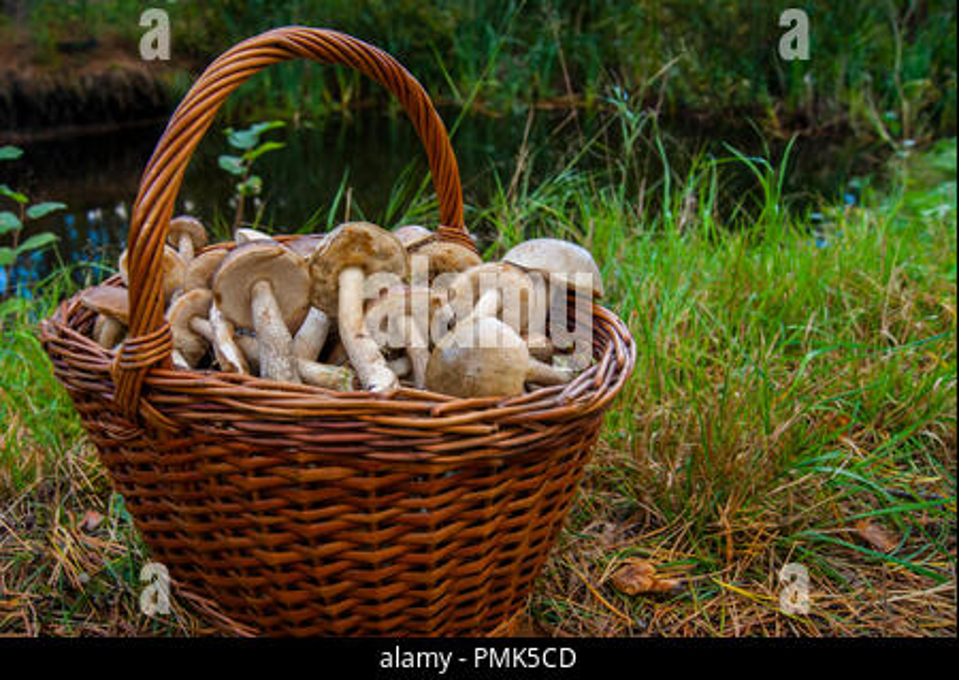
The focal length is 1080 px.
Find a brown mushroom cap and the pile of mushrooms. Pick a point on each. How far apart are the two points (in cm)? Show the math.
Brown mushroom cap: at (559, 263), depth ≈ 82.0 cm
Pile of mushrooms: at (371, 308), depth ≈ 77.1 cm
Difference across the image ≈ 14.2 cm
Depth difference = 82.0 − 77.1 = 4.9 cm
Distance = √(difference across the image² + depth difference²) = √(14.2² + 4.9²) = 15.0 cm
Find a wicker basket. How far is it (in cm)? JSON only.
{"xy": [327, 455], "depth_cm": 63.7}
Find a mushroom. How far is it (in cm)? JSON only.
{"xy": [348, 290], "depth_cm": 77.0}
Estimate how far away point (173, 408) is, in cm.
65.9
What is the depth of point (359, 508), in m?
0.66
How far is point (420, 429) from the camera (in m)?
0.63
